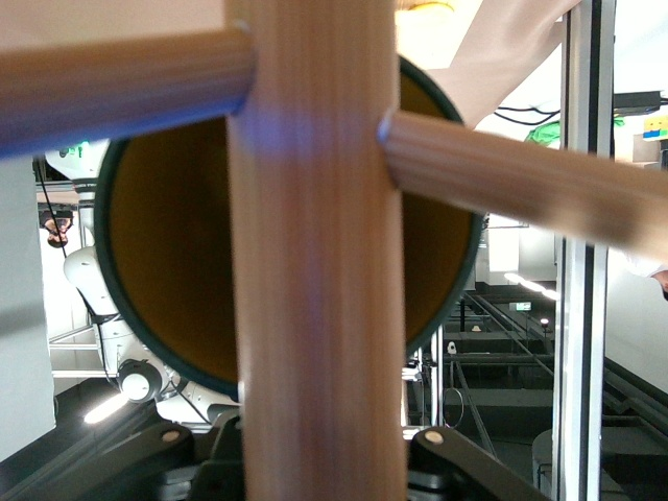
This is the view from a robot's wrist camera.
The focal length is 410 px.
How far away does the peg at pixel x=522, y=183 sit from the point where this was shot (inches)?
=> About 2 in.
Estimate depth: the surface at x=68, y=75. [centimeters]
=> Depth: 5 cm.
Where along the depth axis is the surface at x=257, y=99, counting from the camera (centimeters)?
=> Maybe 6 cm.
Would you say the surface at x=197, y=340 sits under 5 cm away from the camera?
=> no
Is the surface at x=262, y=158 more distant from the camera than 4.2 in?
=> no
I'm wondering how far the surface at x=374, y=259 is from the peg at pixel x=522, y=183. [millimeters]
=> It's about 26 mm.
